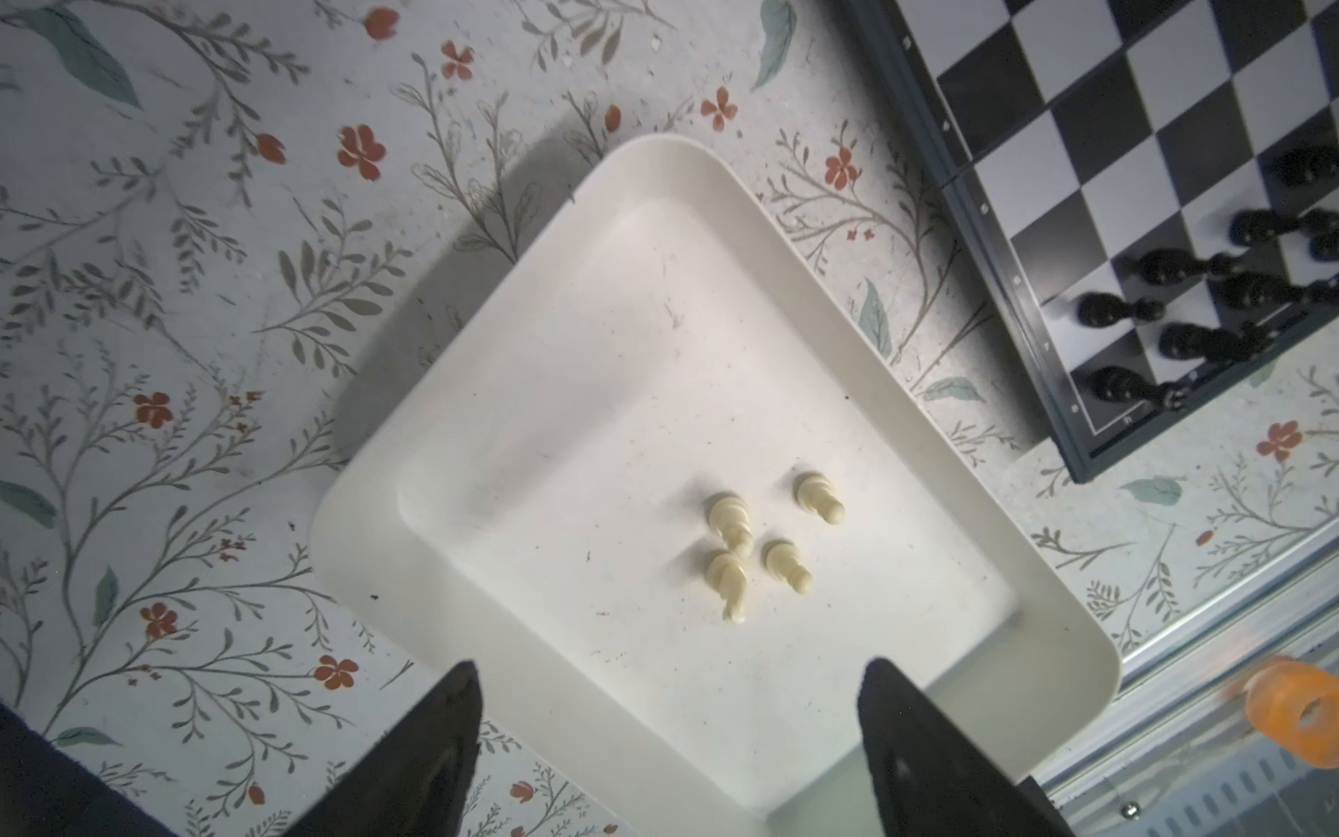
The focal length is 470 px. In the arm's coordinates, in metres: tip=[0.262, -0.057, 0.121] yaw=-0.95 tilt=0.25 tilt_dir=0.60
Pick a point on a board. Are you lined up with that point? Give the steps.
Board: pixel (1104, 123)
Spot straight below the gripper: (663, 490)
Gap right in the picture ≈ 0.148 m
Gap up in the picture ≈ 0.128 m
Picture right, in the arm's axes = (cos(yaw), sin(yaw)) = (cos(-0.95), sin(-0.95)) = (0.582, -0.813)
Picture up, in the arm's axes = (-sin(yaw), cos(yaw)) = (0.813, 0.582)
Move = gap right × picture right + gap up × picture up = 0.148 × (0.582, -0.813) + 0.128 × (0.813, 0.582) = (0.190, -0.046) m
Goal = tip + move = (0.262, -0.057) + (0.190, -0.046) = (0.452, -0.103) m
Length of the move = √(0.190² + (-0.046)²) = 0.195 m
Lined up (within 0.02 m)? 0.195 ≥ 0.02, so no
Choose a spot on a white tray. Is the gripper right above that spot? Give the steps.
White tray: pixel (662, 370)
Spot straight below the gripper: (663, 490)
Gap right in the picture ≈ 0.000 m
Gap up in the picture ≈ 0.048 m
Picture right, in the arm's axes = (cos(yaw), sin(yaw)) = (cos(-0.95), sin(-0.95)) = (0.582, -0.813)
Picture up, in the arm's axes = (-sin(yaw), cos(yaw)) = (0.813, 0.582)
Move = gap right × picture right + gap up × picture up = 0.000 × (0.582, -0.813) + 0.048 × (0.813, 0.582) = (0.039, 0.028) m
Goal = tip + move = (0.262, -0.057) + (0.039, 0.028) = (0.301, -0.029) m
Length of the move = √(0.039² + 0.028²) = 0.048 m
Lined up (within 0.02 m)? 0.048 ≥ 0.02, so no
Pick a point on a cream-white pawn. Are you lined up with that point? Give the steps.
Cream-white pawn: pixel (816, 495)
Spot straight below the gripper: (663, 490)
Gap right in the picture ≈ 0.062 m
Gap up in the picture ≈ 0.001 m
Picture right, in the arm's axes = (cos(yaw), sin(yaw)) = (cos(-0.95), sin(-0.95)) = (0.582, -0.813)
Picture up, in the arm's axes = (-sin(yaw), cos(yaw)) = (0.813, 0.582)
Move = gap right × picture right + gap up × picture up = 0.062 × (0.582, -0.813) + 0.001 × (0.813, 0.582) = (0.037, -0.050) m
Goal = tip + move = (0.262, -0.057) + (0.037, -0.050) = (0.299, -0.107) m
Length of the move = √(0.037² + (-0.050)²) = 0.062 m
Lined up (within 0.02 m)? 0.062 ≥ 0.02, so no
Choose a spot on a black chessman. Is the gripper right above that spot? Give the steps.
Black chessman: pixel (1118, 385)
Spot straight below the gripper: (663, 490)
Gap right in the picture ≈ 0.167 m
Gap up in the picture ≈ 0.045 m
Picture right, in the arm's axes = (cos(yaw), sin(yaw)) = (cos(-0.95), sin(-0.95)) = (0.582, -0.813)
Picture up, in the arm's axes = (-sin(yaw), cos(yaw)) = (0.813, 0.582)
Move = gap right × picture right + gap up × picture up = 0.167 × (0.582, -0.813) + 0.045 × (0.813, 0.582) = (0.134, -0.110) m
Goal = tip + move = (0.262, -0.057) + (0.134, -0.110) = (0.396, -0.167) m
Length of the move = √(0.134² + (-0.110)²) = 0.173 m
Lined up (within 0.02 m)? 0.173 ≥ 0.02, so no
